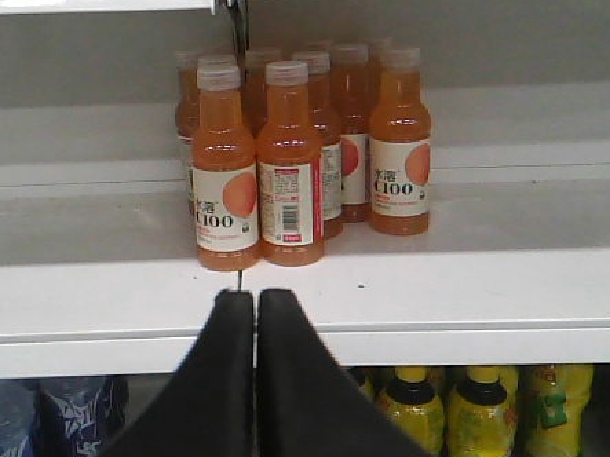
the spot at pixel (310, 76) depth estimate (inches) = 26.2
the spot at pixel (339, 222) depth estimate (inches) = 29.3
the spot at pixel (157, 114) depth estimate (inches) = 33.1
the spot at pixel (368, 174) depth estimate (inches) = 29.6
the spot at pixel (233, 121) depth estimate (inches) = 24.6
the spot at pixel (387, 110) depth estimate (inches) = 27.6
